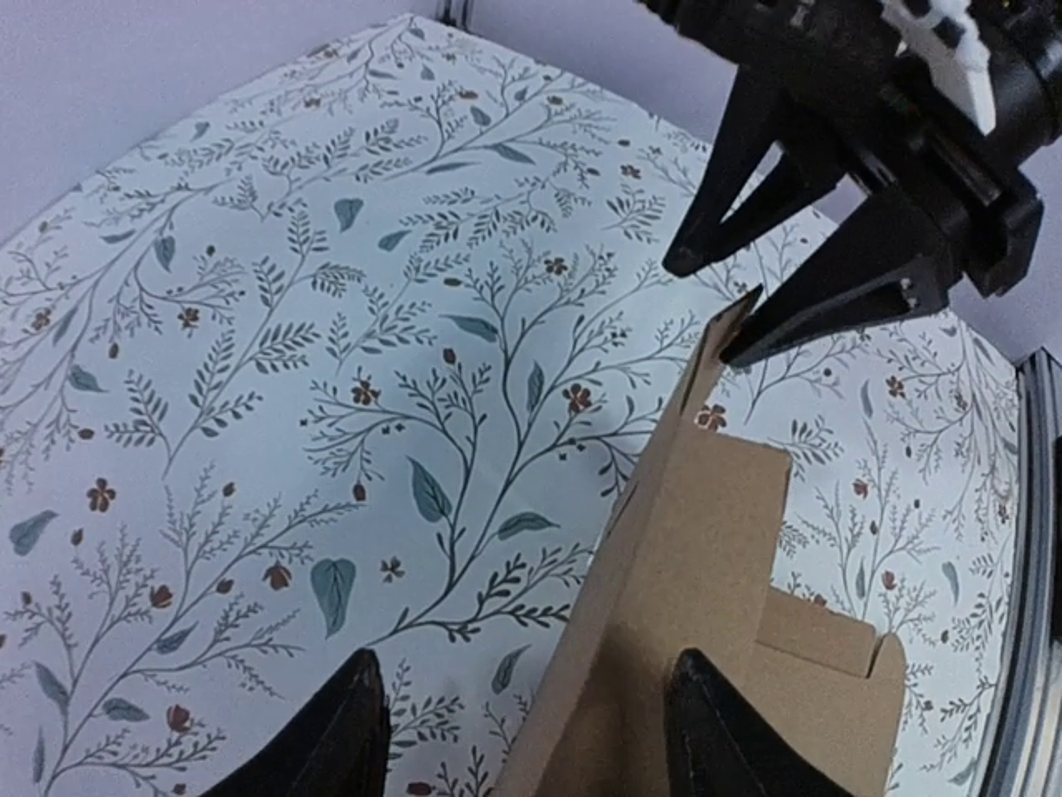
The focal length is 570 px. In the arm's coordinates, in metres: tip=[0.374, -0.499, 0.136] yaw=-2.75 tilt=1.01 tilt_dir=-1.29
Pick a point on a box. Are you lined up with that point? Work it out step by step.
Box: pixel (681, 572)
Where the gripper would land if it went straight down: (467, 697)
Offset right in the image ≈ 0.031 m
Offset up in the image ≈ 0.022 m
Image right, in the arm's axes = (cos(yaw), sin(yaw)) = (cos(-2.75), sin(-2.75)) = (-0.924, -0.382)
Image up, in the arm's axes = (-sin(yaw), cos(yaw)) = (0.382, -0.924)
Move = offset right × image right + offset up × image up = 0.031 × (-0.924, -0.382) + 0.022 × (0.382, -0.924) = (-0.020, -0.032) m
New position = tip + move = (0.374, -0.499) + (-0.020, -0.032) = (0.354, -0.531) m
Length of the move = √((-0.020)² + (-0.032)²) = 0.038 m
Lined up (within 0.02 m)? 0.038 ≥ 0.02, so no
